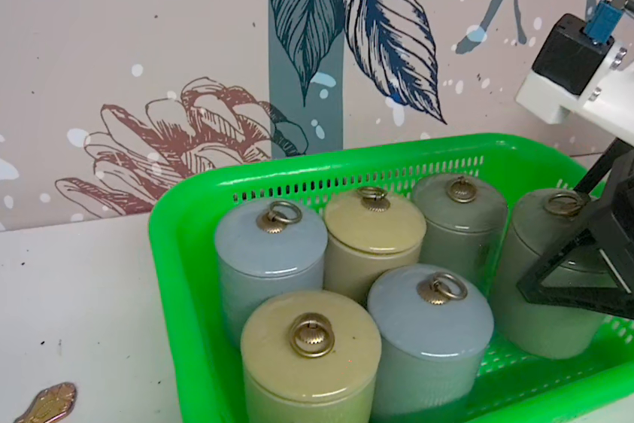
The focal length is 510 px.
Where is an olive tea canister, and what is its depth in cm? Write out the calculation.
Position in the image: (310, 335)
Opposite edges: (244, 383), (374, 383)
Apparent size = 374 − 244 = 130 px
Real size ≈ 6.9 cm
Depth = focal length × real size ÷ apparent size = 510 × 6.9 ÷ 130 = 27.1 cm
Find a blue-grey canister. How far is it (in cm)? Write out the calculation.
Position in the image: (270, 238)
Opposite edges: (219, 275), (323, 264)
Apparent size = √((323 − 219)² + (275 − 264)²) = 105 px
Real size ≈ 7.0 cm
Depth = focal length × real size ÷ apparent size = 510 × 7.0 ÷ 105 = 34.0 cm
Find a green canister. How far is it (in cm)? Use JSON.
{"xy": [550, 332], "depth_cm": 35.6}
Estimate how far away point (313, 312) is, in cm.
29.3
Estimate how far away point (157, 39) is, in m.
0.478
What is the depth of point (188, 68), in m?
0.501
